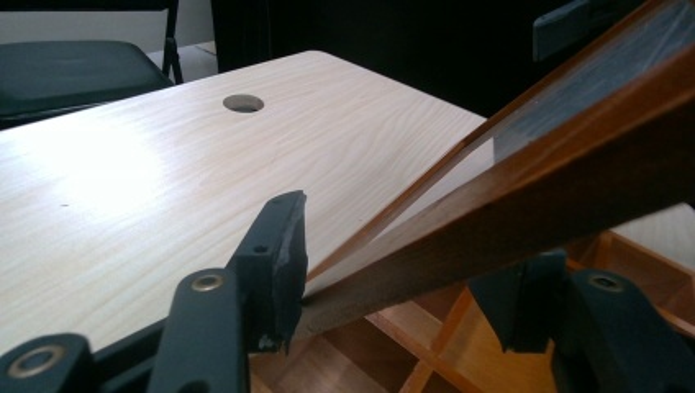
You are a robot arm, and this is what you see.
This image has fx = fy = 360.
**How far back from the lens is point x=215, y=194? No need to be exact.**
The depth is 31 centimeters.

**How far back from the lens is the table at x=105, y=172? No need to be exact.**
The depth is 31 centimeters.

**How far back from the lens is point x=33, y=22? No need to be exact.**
The depth is 127 centimeters.

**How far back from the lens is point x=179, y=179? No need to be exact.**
The depth is 32 centimeters.

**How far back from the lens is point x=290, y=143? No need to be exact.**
The depth is 39 centimeters.

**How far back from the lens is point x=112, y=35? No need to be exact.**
The depth is 149 centimeters.

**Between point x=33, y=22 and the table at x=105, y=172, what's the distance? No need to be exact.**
It's about 146 centimeters.

